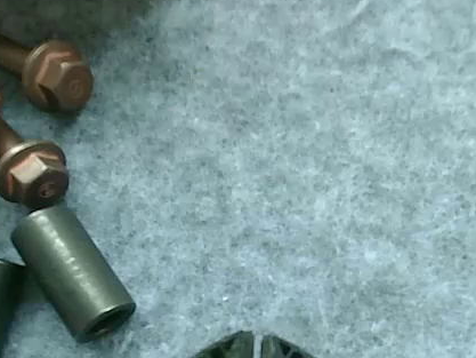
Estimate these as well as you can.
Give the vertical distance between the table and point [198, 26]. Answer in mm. about 0mm
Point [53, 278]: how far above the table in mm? about 16mm
